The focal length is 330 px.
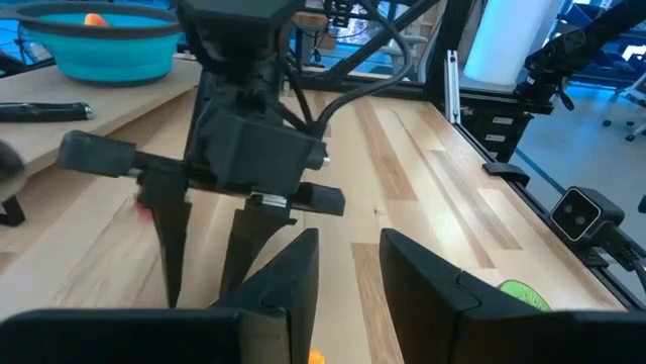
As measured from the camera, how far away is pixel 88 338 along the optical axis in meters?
0.034

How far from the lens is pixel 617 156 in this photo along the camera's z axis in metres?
2.727

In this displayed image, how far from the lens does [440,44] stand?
644 mm

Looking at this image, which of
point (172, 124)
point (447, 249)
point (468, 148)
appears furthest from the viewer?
point (468, 148)

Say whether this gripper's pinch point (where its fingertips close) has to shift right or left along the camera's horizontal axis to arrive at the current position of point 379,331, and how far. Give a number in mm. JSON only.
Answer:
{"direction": "right", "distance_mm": 29}

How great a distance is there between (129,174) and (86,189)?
191mm

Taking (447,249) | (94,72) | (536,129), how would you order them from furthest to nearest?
(536,129) > (94,72) > (447,249)

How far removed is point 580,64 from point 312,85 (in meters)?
0.550

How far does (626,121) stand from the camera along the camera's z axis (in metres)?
3.460

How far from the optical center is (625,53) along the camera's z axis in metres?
3.451

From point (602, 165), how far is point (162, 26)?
318.3 cm

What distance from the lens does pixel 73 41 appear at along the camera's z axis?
14.67 inches

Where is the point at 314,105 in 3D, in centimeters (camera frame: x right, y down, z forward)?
(-2.0, -14.5, 59.6)

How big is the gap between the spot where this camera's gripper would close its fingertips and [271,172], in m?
0.080

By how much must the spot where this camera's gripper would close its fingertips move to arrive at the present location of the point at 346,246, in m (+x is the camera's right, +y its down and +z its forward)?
(0.010, 0.037, 0.193)

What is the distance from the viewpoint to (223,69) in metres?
0.199

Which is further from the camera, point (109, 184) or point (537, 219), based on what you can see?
point (537, 219)

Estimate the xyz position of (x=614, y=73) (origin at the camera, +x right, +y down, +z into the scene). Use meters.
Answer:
(3.121, -1.208, 3.496)

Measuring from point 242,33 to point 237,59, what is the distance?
0.028 meters

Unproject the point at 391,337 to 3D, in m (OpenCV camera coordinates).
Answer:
(0.047, 0.108, 0.231)

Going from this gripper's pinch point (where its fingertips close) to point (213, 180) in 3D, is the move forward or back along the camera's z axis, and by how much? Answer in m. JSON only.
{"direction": "forward", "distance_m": 0.101}

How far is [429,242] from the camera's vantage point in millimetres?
320

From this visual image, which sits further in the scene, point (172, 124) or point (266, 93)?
point (172, 124)

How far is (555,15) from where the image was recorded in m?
3.340

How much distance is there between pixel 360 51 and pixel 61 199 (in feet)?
1.766

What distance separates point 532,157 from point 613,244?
259.4 cm

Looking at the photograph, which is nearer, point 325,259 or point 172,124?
point 325,259
